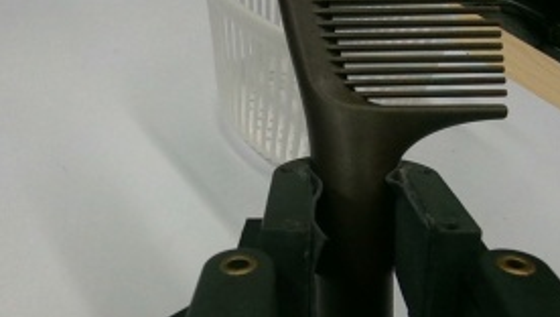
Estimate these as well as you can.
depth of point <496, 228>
Estimated at 23.9 centimetres.
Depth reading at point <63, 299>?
It's roughly 20.6 centimetres from the lens.
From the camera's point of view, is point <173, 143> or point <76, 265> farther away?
Point <173, 143>.
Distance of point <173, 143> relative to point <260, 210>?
7.2 centimetres or so.
